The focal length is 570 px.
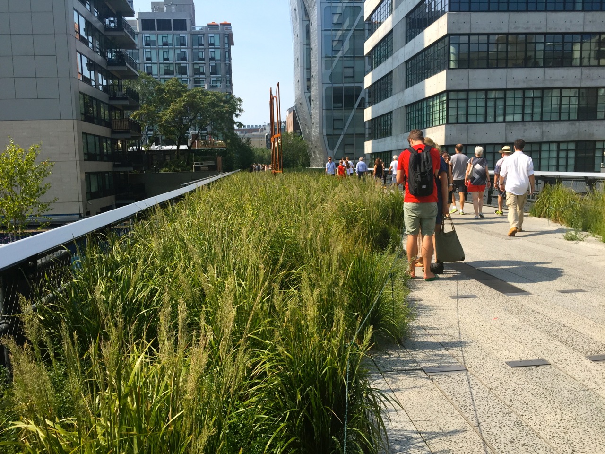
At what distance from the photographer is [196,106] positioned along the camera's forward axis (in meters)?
67.6

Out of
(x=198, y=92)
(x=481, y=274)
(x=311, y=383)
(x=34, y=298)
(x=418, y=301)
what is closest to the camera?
(x=311, y=383)

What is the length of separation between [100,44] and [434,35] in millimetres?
31476

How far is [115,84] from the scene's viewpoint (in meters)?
58.8

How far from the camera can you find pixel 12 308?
142 inches

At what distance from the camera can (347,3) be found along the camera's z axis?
241 ft

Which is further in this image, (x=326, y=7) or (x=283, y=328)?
(x=326, y=7)

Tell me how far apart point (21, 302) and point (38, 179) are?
38.0 meters

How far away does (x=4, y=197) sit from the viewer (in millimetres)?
36250

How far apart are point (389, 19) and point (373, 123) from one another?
41.4 ft

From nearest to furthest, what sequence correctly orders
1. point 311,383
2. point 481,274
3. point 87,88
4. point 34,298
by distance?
point 311,383
point 34,298
point 481,274
point 87,88

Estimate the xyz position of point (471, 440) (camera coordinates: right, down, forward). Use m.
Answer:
(1.00, 1.27, 3.40)

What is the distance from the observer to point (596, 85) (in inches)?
1593

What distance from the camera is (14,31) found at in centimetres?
4253

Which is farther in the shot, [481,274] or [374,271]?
[481,274]

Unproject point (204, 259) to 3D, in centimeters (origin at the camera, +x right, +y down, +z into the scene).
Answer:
(-83, 28, 485)

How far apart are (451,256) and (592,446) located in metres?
4.87

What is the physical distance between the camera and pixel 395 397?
156 inches

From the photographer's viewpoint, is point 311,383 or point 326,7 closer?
point 311,383

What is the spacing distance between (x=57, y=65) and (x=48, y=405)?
46.6m

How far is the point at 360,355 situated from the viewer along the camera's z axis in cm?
324

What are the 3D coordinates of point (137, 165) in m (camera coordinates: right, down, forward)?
(-18.16, -6.78, 62.78)

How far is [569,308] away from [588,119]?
4010cm
